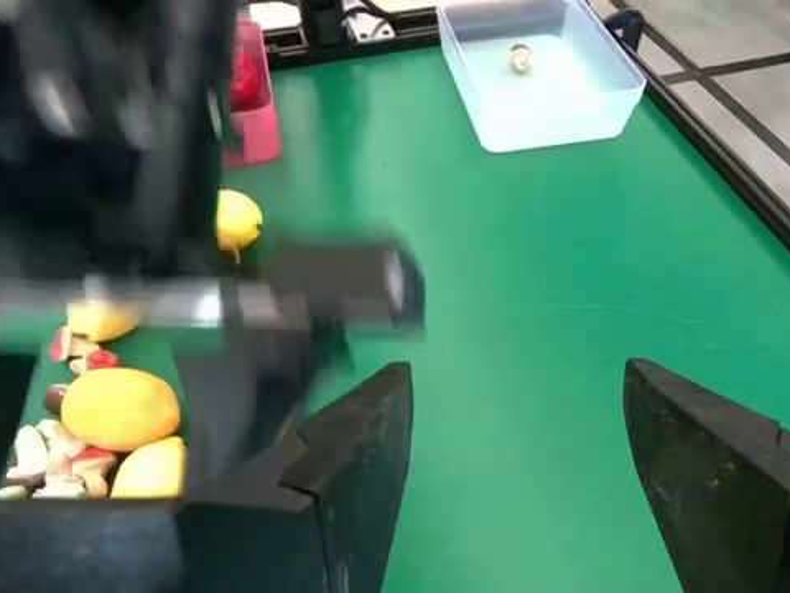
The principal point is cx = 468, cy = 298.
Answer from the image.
Operator: From the gripper's fingertips, what is the position of the small yellow lemon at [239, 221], in centimeters? Axes: x right, y down, z forward.
Robot: (-21.3, -8.5, 37.7)
